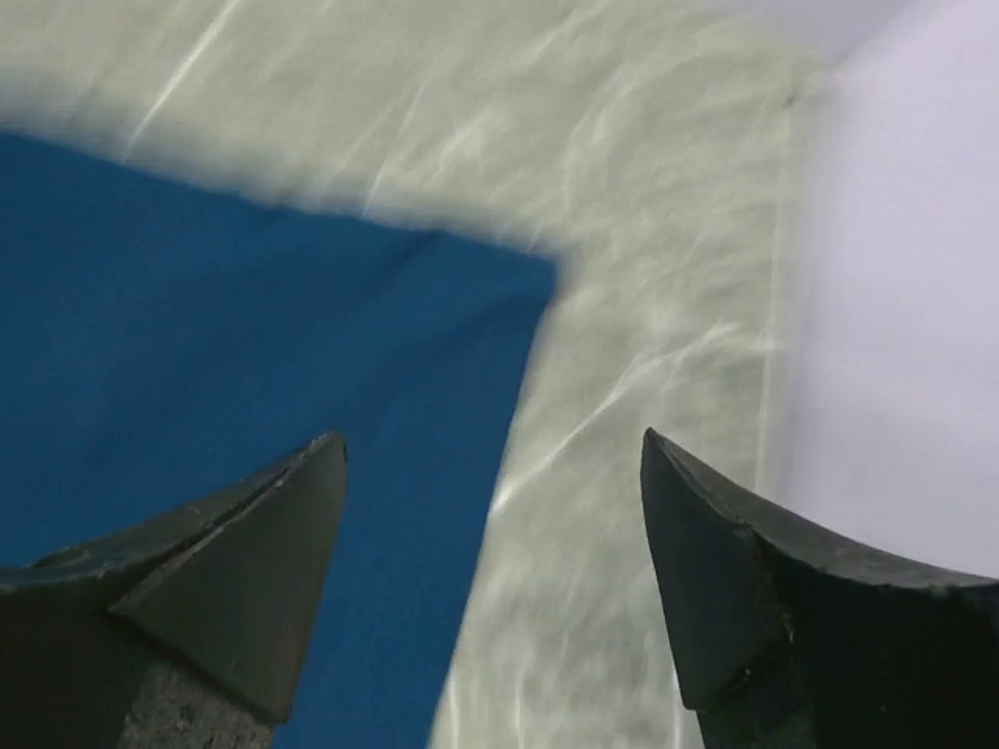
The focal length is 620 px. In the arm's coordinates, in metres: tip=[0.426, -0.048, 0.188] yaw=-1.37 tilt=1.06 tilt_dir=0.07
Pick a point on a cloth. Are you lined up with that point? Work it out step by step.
Cloth: at (192, 331)
Where the gripper would land if lowered straight down: (425, 462)
Offset right in the image ≈ -0.116 m
Offset up in the image ≈ 0.061 m
Image right, in the arm's axes = (cos(yaw), sin(yaw)) = (cos(-1.37), sin(-1.37)) = (0.199, -0.980)
Image up, in the arm's axes = (-sin(yaw), cos(yaw)) = (0.980, 0.199)
Move = offset right × image right + offset up × image up = -0.116 × (0.199, -0.980) + 0.061 × (0.980, 0.199) = (0.037, 0.126) m
Goal = tip + move = (0.426, -0.048) + (0.037, 0.126) = (0.463, 0.078) m
Distance to move = √(0.037² + 0.126²) = 0.131 m
Lined up (within 0.02 m)? 0.131 ≥ 0.02, so no
